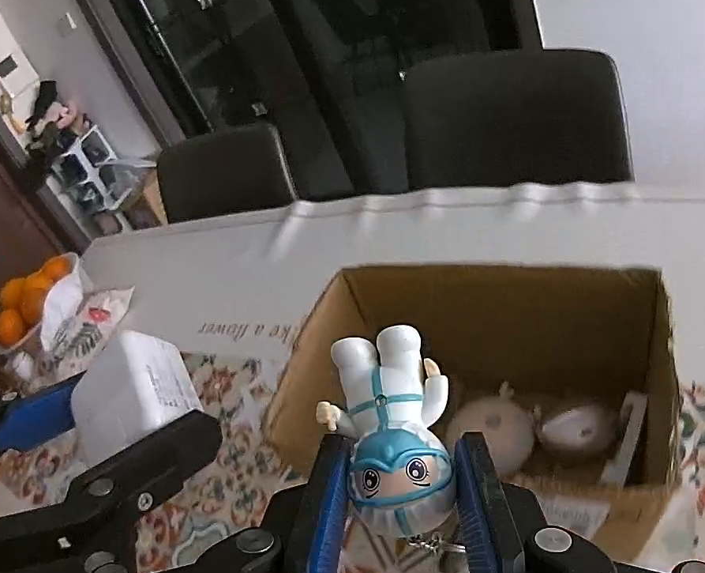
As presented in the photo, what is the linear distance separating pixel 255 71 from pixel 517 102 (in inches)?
52.43

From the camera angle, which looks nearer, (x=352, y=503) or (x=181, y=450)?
(x=352, y=503)

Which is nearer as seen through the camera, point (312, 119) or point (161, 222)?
point (312, 119)

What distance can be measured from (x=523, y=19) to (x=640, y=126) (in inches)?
18.79

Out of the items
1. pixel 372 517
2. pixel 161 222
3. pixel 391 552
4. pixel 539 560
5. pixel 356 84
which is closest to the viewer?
pixel 539 560

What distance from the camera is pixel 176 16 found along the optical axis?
1642 millimetres

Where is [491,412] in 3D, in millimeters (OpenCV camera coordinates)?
(108, 98, 361)

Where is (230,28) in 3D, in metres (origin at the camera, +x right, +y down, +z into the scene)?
(-0.478, -0.973, 1.620)

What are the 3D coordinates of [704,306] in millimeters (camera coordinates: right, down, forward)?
(337, 13, 381)

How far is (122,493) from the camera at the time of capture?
10.6 cm

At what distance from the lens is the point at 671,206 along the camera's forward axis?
19.10 inches

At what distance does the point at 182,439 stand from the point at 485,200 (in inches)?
21.71

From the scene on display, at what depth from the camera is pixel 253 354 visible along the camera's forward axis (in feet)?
1.877

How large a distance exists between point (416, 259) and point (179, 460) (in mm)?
479

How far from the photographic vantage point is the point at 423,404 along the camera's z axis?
11.4 centimetres

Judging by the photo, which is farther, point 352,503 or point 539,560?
point 352,503

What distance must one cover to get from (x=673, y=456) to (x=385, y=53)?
1.557 meters

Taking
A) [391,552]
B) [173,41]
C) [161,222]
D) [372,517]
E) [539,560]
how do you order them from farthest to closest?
[161,222] > [173,41] > [391,552] > [372,517] > [539,560]

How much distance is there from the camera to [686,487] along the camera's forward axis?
0.283 meters

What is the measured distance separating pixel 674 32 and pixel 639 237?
982 mm

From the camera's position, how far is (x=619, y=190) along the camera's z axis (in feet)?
1.753

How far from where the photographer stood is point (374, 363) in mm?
120

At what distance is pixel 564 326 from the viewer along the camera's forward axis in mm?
317
